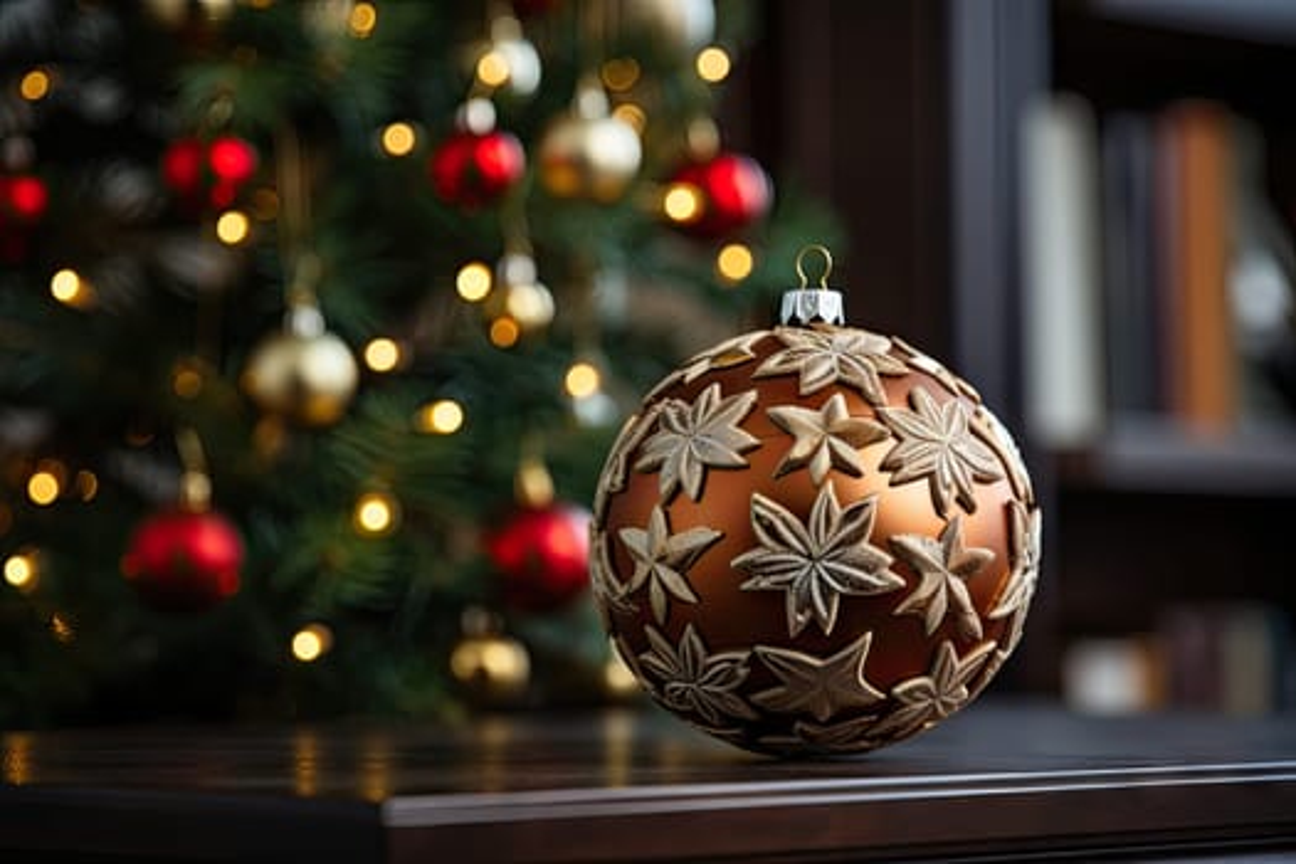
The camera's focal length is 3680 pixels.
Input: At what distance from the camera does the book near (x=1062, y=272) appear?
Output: 8.4 feet.
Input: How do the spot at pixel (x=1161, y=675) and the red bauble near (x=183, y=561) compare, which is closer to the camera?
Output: The red bauble near (x=183, y=561).
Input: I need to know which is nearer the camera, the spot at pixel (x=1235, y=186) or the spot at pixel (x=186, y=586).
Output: The spot at pixel (x=186, y=586).
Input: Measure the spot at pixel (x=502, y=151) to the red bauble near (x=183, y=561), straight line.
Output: 0.9 feet.
